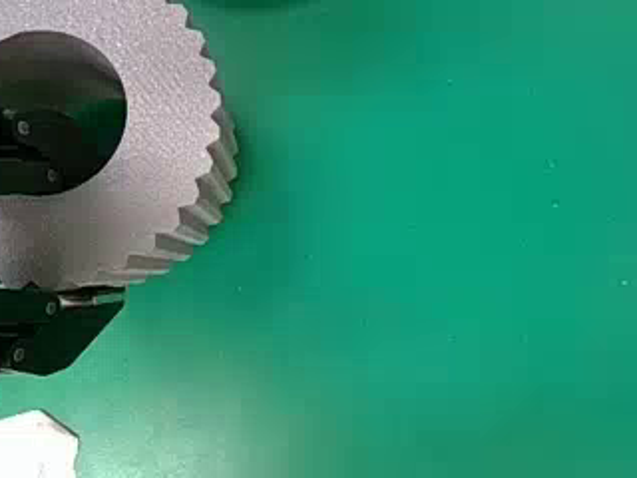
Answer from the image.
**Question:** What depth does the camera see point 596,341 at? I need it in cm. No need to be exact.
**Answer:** 25

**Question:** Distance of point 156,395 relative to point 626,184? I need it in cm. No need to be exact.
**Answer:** 29

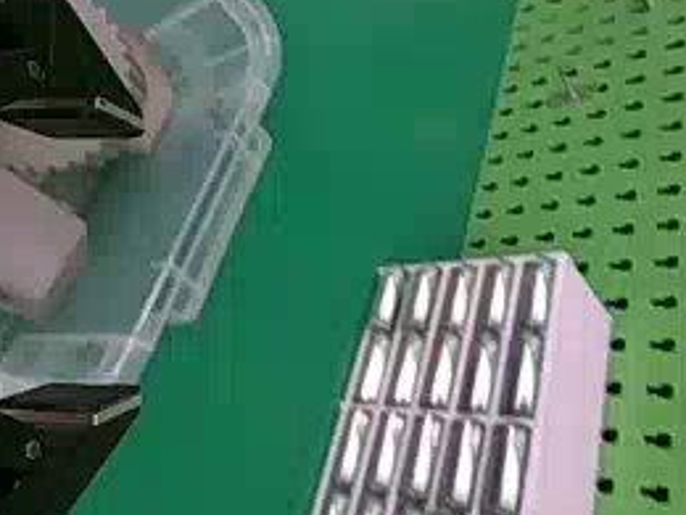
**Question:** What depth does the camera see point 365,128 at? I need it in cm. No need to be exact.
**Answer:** 68

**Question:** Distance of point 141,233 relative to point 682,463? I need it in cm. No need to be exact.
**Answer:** 51

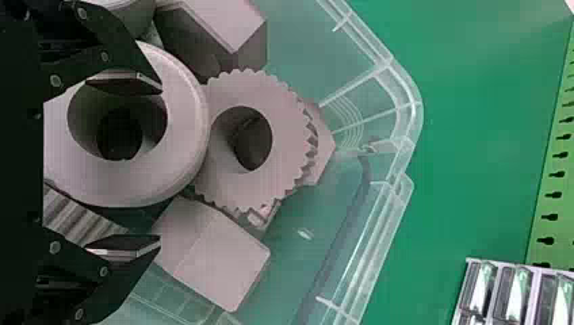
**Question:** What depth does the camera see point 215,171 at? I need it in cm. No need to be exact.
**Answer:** 22

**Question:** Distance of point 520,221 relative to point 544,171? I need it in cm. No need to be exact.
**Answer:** 15

